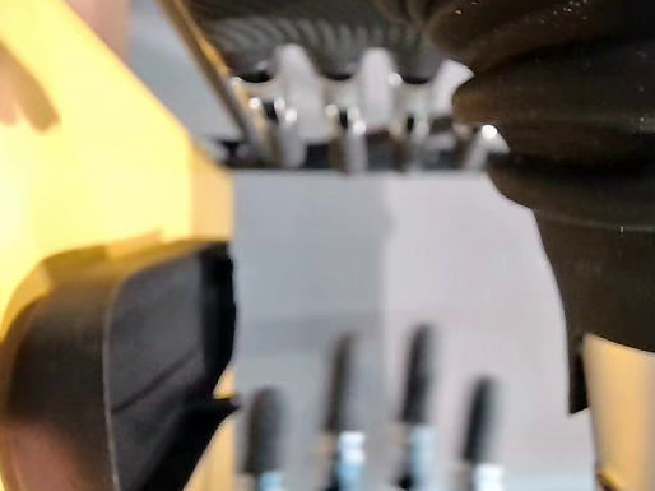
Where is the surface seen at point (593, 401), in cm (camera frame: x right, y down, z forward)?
(5.8, 3.4, 8.0)

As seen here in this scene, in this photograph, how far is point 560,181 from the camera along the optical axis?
5.8 cm

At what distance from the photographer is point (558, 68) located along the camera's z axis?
0.048m

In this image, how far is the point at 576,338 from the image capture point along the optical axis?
7.9 cm

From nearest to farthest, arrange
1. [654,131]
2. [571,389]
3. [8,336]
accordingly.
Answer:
[654,131], [571,389], [8,336]

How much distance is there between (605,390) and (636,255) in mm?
32

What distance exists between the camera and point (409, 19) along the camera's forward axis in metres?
0.066

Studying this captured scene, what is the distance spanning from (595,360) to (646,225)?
38mm

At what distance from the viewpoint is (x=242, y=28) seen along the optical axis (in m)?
0.084

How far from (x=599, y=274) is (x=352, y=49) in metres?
0.070

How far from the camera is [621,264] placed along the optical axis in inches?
2.49

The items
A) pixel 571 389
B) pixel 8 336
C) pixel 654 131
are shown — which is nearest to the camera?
pixel 654 131

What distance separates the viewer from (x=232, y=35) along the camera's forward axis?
8.6 cm

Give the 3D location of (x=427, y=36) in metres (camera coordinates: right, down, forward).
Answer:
(0.018, -0.037, 0.068)

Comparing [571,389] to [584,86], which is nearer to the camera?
[584,86]

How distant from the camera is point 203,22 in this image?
0.084m

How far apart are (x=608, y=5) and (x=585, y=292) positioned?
50mm

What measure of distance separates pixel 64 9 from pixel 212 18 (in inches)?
6.07

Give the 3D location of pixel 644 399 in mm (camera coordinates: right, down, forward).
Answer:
(60, 29, 69)

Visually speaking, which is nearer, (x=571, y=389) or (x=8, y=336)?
(x=571, y=389)

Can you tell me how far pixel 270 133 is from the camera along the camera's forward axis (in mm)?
137

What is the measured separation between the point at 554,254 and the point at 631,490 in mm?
54
